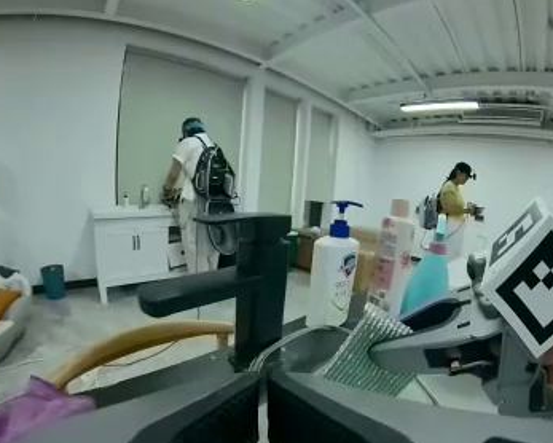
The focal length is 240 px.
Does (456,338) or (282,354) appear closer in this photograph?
(456,338)

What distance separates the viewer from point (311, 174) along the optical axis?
388.1 cm

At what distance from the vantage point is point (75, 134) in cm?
176.6

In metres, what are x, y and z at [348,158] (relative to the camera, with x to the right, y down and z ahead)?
(1.306, -1.160, 4.316)

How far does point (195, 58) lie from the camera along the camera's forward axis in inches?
94.92

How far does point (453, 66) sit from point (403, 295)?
11.624ft

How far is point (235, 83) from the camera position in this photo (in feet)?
9.517

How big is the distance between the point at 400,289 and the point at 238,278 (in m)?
0.307

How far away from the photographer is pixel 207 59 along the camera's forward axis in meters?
2.508

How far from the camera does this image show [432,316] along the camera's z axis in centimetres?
20.9

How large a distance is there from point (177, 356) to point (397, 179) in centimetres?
470.1

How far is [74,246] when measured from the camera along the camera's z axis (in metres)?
1.829

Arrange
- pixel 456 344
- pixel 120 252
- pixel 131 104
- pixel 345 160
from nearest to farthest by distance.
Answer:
pixel 456 344, pixel 120 252, pixel 131 104, pixel 345 160

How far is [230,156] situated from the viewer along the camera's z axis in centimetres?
297.0

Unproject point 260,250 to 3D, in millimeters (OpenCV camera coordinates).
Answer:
(-15, 29, 232)

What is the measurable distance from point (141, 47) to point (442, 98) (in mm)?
4015

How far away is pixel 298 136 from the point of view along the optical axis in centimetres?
360.2

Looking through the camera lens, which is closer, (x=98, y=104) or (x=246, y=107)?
(x=98, y=104)

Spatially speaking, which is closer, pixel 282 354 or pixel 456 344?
pixel 456 344

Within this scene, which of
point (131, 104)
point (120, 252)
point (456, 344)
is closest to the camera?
point (456, 344)

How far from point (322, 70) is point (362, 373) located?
384.1 cm

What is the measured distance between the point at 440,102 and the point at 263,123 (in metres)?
2.510

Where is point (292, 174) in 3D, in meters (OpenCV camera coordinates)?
(0.242, -0.714, 3.637)
